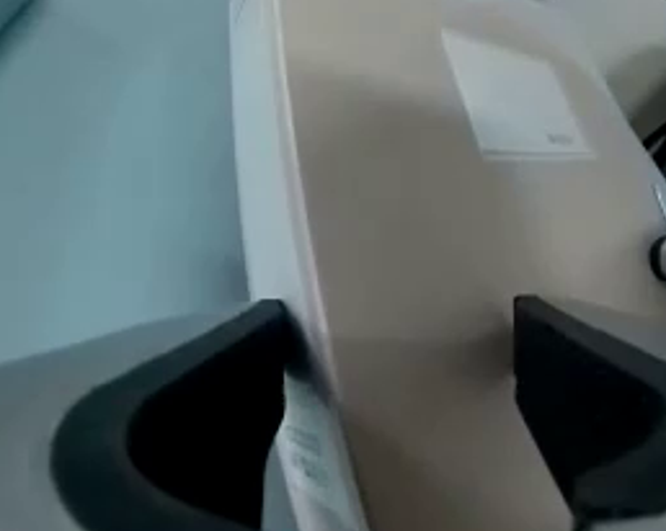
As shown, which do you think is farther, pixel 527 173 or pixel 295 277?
pixel 527 173

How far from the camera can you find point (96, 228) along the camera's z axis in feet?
0.535

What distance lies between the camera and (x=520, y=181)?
115 millimetres

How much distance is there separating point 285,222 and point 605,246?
0.115 metres

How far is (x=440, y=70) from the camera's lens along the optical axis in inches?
4.27

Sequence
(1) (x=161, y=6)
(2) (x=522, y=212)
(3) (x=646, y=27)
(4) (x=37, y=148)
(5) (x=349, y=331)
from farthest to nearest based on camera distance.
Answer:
(3) (x=646, y=27), (1) (x=161, y=6), (4) (x=37, y=148), (2) (x=522, y=212), (5) (x=349, y=331)

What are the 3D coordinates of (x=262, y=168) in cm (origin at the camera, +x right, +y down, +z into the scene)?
(-2.0, -2.5, 10.5)

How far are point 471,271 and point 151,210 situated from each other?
0.467 ft

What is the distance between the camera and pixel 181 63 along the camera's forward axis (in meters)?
0.213

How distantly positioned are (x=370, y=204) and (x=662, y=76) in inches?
43.01

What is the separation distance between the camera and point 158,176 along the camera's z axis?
18.4 cm

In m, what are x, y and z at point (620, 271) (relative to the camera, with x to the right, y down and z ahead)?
(0.107, 0.010, 0.129)

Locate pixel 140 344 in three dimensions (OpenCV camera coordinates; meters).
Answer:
(-0.034, 0.016, 0.073)

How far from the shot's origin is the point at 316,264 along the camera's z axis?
0.092 metres

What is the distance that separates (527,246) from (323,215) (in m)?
0.064

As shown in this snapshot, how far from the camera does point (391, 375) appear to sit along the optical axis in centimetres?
9.4

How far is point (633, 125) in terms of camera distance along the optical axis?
856 millimetres

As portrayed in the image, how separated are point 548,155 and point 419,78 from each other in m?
0.057

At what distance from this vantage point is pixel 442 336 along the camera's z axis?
10.0 centimetres

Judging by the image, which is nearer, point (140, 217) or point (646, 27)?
point (140, 217)

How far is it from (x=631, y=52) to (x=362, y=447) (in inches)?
39.12

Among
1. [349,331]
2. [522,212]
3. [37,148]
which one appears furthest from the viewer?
[37,148]

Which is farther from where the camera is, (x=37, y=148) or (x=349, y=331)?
(x=37, y=148)
